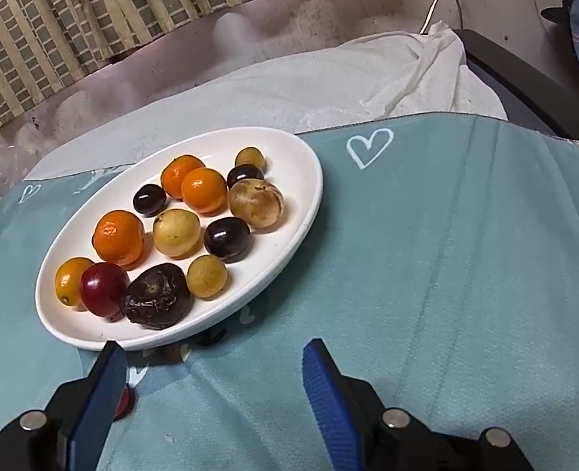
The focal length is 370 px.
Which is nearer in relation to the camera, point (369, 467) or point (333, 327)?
point (369, 467)

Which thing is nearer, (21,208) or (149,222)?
(149,222)

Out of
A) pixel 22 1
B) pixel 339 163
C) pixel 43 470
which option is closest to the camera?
pixel 43 470

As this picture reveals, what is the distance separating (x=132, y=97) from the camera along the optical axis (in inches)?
42.59

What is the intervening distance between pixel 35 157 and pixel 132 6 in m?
0.74

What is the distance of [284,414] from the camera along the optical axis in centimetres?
16.1

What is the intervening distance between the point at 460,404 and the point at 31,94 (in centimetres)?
136.7

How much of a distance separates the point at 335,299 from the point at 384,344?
1.76 inches

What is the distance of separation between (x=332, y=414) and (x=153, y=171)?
0.35 meters

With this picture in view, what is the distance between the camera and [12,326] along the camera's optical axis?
11.04 inches

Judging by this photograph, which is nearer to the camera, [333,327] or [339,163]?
[333,327]

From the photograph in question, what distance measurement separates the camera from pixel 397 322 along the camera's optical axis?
0.18 m

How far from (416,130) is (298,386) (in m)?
0.22

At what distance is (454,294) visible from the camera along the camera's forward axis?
0.565 feet

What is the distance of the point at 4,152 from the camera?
0.96 m

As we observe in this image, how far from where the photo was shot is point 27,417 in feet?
0.20

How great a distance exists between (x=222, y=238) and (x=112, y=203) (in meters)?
0.18

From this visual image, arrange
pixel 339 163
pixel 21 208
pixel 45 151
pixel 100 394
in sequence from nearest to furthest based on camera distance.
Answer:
pixel 100 394 → pixel 339 163 → pixel 21 208 → pixel 45 151

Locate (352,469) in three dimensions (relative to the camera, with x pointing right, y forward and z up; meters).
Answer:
(0.016, 0.069, -0.051)

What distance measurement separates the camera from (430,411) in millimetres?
139

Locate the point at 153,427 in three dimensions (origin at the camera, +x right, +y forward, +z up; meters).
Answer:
(-0.073, 0.178, -0.110)

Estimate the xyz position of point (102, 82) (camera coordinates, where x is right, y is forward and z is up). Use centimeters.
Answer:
(-59.6, 103.3, 52.3)

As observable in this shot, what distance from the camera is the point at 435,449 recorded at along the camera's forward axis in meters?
0.07
